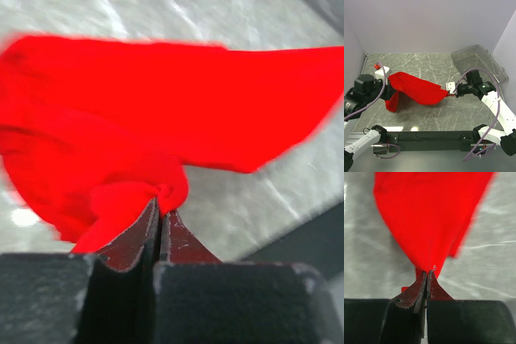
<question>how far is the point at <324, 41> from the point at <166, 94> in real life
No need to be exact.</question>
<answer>0.37 m</answer>
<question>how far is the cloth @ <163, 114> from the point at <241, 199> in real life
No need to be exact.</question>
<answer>0.20 m</answer>
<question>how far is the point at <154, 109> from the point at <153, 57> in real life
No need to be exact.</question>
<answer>0.09 m</answer>
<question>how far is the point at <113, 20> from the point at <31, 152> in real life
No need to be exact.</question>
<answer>0.27 m</answer>
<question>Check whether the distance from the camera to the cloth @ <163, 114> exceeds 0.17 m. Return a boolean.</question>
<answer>true</answer>
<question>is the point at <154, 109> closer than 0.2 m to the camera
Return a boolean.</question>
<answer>false</answer>
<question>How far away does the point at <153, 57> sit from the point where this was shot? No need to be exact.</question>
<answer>0.44 m</answer>
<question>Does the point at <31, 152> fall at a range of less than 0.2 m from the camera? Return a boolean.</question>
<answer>false</answer>
